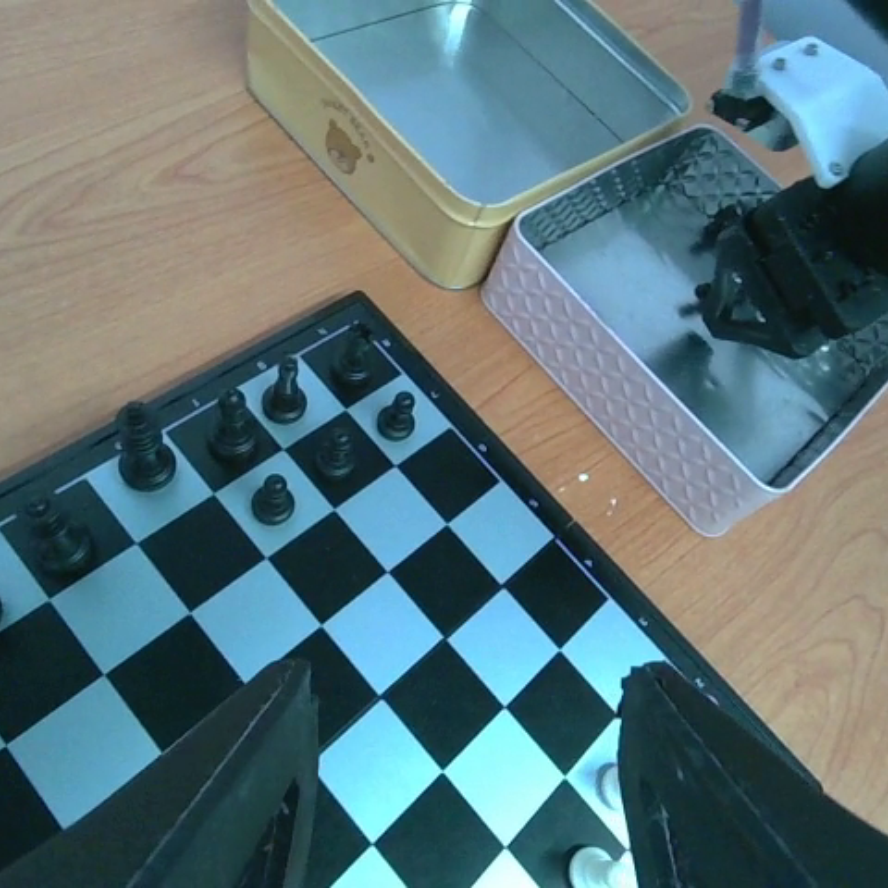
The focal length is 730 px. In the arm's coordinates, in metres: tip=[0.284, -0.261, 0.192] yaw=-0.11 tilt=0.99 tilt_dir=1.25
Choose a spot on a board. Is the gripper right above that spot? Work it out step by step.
Board: at (339, 611)
Where the gripper would land: (325, 798)
Offset right in the image ≈ -0.001 m
Offset up in the image ≈ 0.060 m
Image right, in the arm's axes = (cos(yaw), sin(yaw)) = (cos(-0.11), sin(-0.11)) = (0.994, -0.110)
Image up, in the arm's axes = (-sin(yaw), cos(yaw)) = (0.110, 0.994)
Move = offset right * image right + offset up * image up = -0.001 * (0.994, -0.110) + 0.060 * (0.110, 0.994) = (0.006, 0.060) m
New position = tip + move = (0.284, -0.261) + (0.006, 0.060) = (0.290, -0.201) m
Distance to move = sqrt(0.006^2 + 0.060^2) = 0.060 m
Lined up (within 0.02 m)? 0.060 >= 0.02, so no
